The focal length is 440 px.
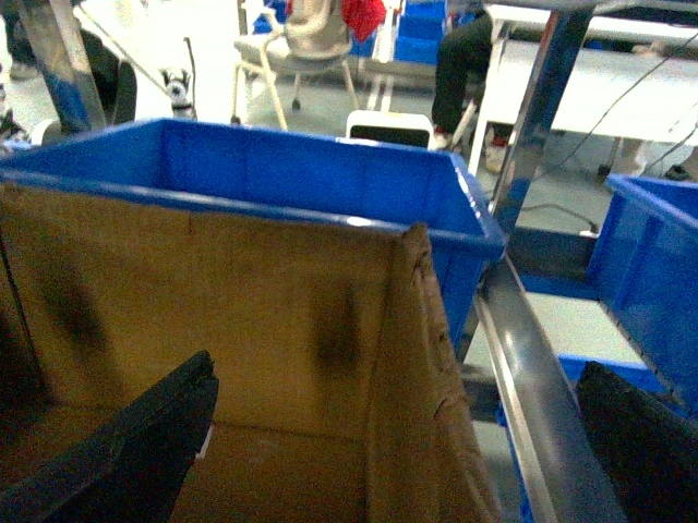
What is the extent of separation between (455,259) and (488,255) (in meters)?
0.029

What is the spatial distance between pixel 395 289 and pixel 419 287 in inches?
2.32

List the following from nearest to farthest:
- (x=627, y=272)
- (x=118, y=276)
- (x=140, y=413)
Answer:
(x=140, y=413)
(x=118, y=276)
(x=627, y=272)

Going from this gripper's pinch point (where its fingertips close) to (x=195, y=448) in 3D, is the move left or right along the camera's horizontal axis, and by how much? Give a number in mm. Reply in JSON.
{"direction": "left", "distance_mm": 42}

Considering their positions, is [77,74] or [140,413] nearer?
[140,413]

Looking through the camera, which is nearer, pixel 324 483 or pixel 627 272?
pixel 324 483

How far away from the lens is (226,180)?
28.35 inches

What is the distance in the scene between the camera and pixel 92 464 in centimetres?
6.6

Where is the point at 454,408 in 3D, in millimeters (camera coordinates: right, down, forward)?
(31, 44, 139)

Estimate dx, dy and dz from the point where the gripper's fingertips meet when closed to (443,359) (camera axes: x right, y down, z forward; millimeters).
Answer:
(24, 11, 61)

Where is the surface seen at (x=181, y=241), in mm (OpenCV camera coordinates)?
(-112, -18, 281)

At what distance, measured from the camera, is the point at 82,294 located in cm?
30.9

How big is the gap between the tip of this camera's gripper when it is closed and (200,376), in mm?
42

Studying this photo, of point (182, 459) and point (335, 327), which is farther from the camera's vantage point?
point (335, 327)

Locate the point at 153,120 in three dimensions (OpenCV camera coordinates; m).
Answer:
(-0.307, -0.227, 0.663)

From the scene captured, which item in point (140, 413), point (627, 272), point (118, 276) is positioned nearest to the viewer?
point (140, 413)

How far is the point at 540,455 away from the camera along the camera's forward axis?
413 mm

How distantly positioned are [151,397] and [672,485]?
0.093m

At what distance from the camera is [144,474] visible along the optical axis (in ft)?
0.232

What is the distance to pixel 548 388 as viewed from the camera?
42.6 cm

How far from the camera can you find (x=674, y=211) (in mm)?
484

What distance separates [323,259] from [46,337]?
22.7 cm

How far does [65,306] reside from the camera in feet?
1.034

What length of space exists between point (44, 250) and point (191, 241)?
106 millimetres

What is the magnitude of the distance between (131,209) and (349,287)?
146mm

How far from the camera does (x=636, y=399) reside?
8.6cm

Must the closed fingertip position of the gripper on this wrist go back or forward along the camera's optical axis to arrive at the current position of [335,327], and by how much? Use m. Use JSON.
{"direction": "forward", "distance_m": 0.205}
